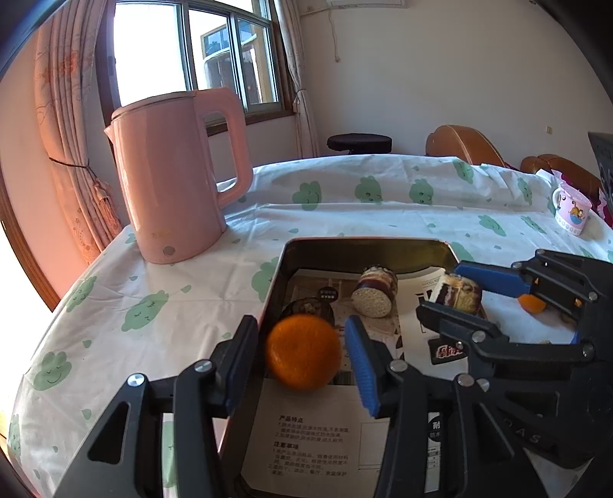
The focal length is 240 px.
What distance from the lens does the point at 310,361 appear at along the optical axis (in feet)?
0.418

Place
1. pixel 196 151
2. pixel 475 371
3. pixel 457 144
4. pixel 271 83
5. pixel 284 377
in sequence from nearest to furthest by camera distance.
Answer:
pixel 475 371, pixel 284 377, pixel 196 151, pixel 457 144, pixel 271 83

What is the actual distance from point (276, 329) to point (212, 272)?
0.141 m

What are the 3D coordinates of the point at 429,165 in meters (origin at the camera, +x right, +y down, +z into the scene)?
(0.231, -0.172, 0.345)

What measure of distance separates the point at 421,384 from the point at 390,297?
10.5 cm

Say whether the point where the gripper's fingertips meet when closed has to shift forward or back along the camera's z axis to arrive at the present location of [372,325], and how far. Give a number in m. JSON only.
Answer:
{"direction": "forward", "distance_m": 0.046}

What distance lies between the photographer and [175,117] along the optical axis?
0.203m

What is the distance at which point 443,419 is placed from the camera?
0.057 metres

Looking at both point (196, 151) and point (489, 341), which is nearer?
point (489, 341)

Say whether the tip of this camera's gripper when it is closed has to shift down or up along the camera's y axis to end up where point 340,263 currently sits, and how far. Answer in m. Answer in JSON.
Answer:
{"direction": "up", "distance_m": 0.034}

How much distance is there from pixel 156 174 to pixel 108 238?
64.0 centimetres

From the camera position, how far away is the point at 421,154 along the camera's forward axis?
80.29 inches

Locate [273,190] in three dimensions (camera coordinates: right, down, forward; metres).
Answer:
(-0.041, -0.113, 0.354)

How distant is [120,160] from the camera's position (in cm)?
20.2

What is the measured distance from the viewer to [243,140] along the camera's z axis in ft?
0.896

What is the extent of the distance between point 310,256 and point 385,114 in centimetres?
241.5

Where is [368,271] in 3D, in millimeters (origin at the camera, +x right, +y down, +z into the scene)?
(55, 7, 182)

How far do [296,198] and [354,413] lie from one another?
0.299 metres

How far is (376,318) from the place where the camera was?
0.594ft

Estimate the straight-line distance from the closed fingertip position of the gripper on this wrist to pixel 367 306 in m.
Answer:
0.071

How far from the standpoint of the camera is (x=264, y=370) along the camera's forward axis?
0.495 ft

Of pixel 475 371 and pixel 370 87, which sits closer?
pixel 475 371

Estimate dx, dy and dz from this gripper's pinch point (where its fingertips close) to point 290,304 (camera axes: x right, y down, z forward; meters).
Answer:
(-0.006, -0.003, 0.044)

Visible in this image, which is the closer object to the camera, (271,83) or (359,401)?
(359,401)

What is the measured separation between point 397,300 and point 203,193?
0.843 feet

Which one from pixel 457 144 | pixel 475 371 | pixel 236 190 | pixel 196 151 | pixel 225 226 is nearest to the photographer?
pixel 475 371

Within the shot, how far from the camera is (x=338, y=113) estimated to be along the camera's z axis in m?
2.068
